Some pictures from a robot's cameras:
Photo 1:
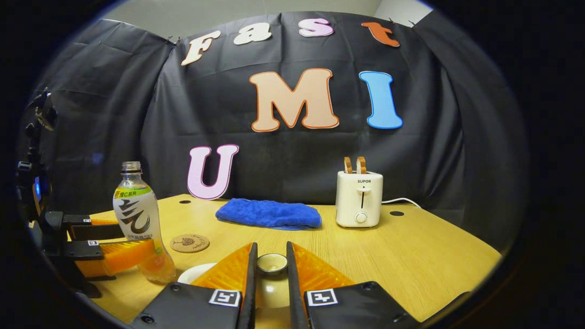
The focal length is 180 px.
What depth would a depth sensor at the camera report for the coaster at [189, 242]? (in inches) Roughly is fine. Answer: About 12 inches.
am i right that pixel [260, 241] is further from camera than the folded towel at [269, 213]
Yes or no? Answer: No.
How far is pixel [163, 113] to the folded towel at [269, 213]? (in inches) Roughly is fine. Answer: About 39 inches.
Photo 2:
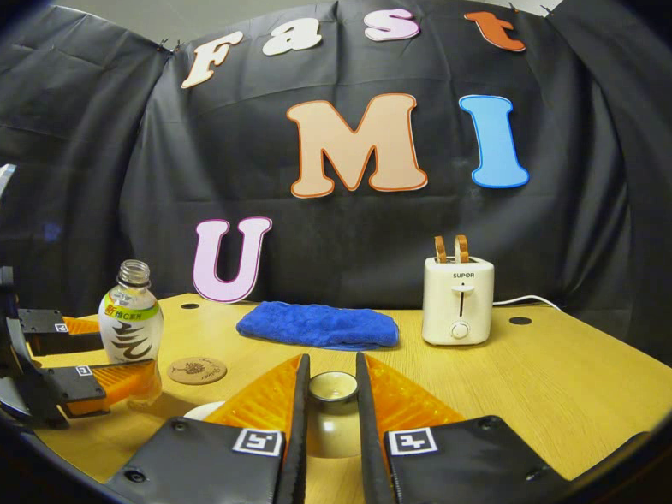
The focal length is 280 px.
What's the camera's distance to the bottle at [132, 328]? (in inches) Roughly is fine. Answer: About 7 inches.
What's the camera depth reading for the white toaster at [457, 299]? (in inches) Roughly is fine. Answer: About 16 inches.
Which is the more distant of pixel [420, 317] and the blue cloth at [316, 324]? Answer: Pixel [420, 317].
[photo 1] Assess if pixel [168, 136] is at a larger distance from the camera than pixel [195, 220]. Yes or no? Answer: Yes.
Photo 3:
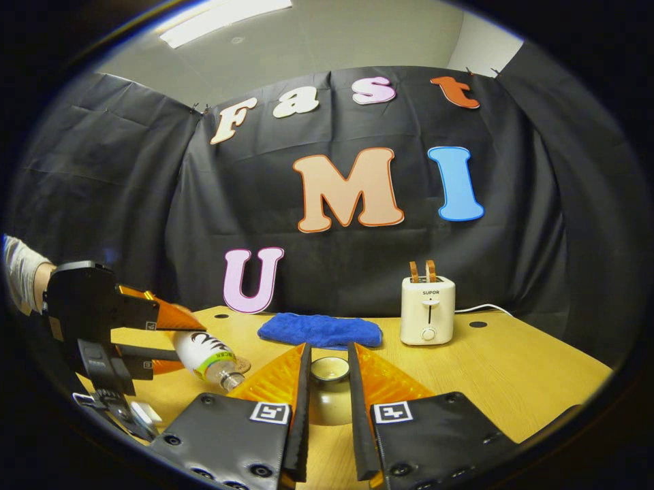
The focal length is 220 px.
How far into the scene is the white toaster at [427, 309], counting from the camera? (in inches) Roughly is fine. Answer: About 16 inches.
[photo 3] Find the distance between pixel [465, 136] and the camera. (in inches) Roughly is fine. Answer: About 24 inches.
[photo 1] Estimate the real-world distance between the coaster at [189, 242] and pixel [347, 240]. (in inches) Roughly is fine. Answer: About 14 inches.
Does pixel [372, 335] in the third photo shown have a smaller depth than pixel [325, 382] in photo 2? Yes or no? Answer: No.
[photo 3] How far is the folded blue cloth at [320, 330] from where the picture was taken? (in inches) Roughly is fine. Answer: About 21 inches.
